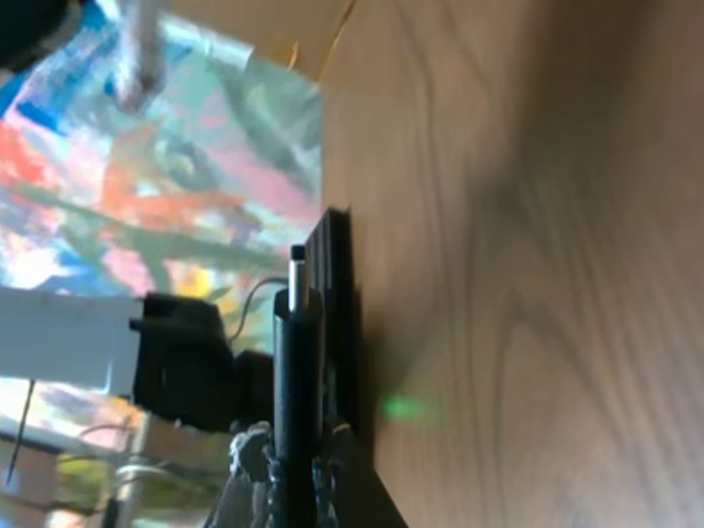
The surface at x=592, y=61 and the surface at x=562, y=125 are 3.4 cm apart.
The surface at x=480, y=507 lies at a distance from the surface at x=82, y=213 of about 101.2 cm.
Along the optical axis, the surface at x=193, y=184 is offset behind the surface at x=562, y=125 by 72.9 cm.
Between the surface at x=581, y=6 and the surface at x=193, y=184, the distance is 83.1 cm.
